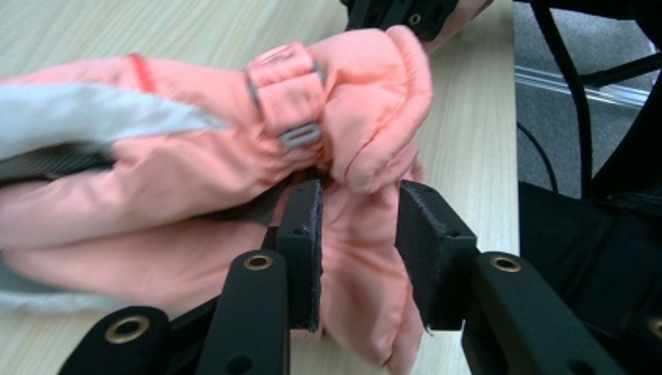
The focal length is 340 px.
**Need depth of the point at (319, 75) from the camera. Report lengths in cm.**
Maybe 14.4 centimeters.

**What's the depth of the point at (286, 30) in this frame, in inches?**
It's 11.0 inches away.

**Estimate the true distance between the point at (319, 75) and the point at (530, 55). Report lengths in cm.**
About 167.0 centimeters.

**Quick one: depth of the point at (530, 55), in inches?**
About 57.7 inches.

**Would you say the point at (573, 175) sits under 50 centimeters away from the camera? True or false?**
False.

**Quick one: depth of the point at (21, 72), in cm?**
I'd say 24.0 centimeters.

